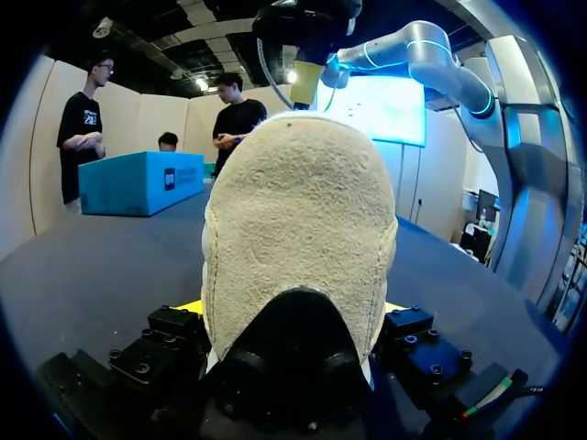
- What's the z-distance of pixel (353,77) from the camera?
- Around 1.374 m.
- Find the depth of pixel (290,212).
- Around 0.064 m.
- Check whether the distance from the camera to pixel (353,265) exceeds 0.047 m. (Y/N)
- Y.
